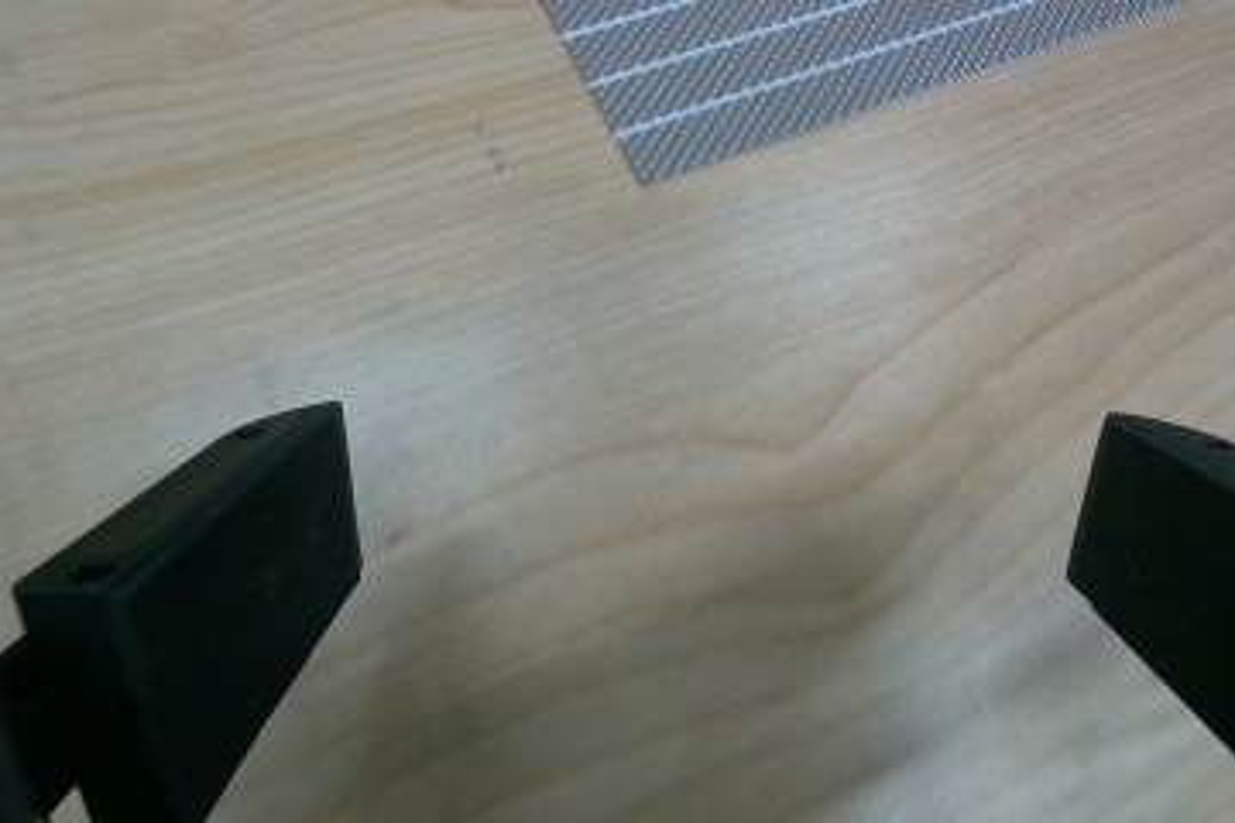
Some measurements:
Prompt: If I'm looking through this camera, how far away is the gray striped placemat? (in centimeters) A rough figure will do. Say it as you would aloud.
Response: fifteen centimetres

